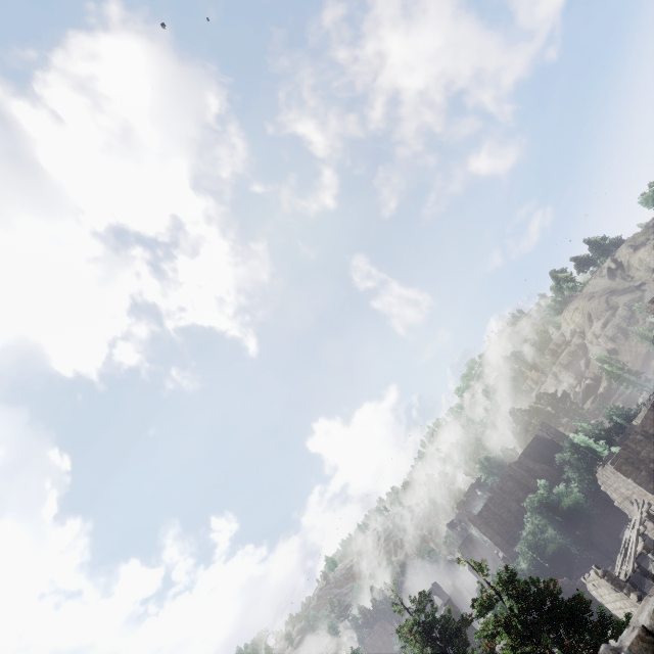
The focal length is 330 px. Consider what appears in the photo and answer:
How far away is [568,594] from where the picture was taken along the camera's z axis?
30.0 meters

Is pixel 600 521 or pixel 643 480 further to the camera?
pixel 600 521

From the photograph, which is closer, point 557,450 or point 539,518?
point 539,518

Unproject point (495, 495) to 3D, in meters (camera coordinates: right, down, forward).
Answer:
(24.29, 24.29, 47.25)

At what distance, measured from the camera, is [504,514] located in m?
46.1

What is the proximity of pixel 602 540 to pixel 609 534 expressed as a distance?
126 centimetres

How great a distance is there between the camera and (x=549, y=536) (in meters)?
36.0

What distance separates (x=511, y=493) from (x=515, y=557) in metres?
7.77

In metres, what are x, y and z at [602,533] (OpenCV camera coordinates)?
(34.82, 26.16, 41.34)

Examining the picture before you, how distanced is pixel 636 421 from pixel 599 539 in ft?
58.2

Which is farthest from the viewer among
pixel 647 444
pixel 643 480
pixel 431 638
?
pixel 647 444

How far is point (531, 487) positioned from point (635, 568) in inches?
1107

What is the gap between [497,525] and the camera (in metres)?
45.7

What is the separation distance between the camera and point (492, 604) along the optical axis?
39.4 feet

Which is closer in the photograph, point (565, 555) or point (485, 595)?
point (485, 595)

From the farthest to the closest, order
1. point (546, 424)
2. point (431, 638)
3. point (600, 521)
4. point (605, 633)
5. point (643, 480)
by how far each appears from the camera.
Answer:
1. point (546, 424)
2. point (600, 521)
3. point (643, 480)
4. point (431, 638)
5. point (605, 633)

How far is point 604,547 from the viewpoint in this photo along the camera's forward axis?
40906mm

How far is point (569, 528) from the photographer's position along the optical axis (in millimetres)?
36656

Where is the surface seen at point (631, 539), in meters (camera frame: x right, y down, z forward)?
(21.53, 15.02, 23.16)

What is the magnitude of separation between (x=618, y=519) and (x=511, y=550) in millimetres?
13818

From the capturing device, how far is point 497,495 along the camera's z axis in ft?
155

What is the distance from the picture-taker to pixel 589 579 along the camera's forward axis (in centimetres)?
2080

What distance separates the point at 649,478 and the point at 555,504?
1455 centimetres
